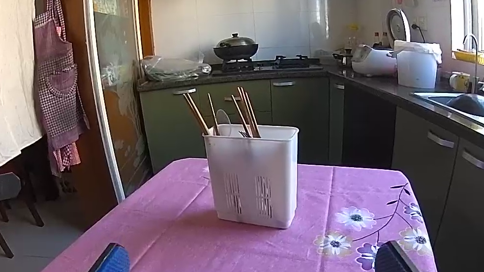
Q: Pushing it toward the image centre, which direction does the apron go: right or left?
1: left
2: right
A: 2
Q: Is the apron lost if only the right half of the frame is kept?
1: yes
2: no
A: 1
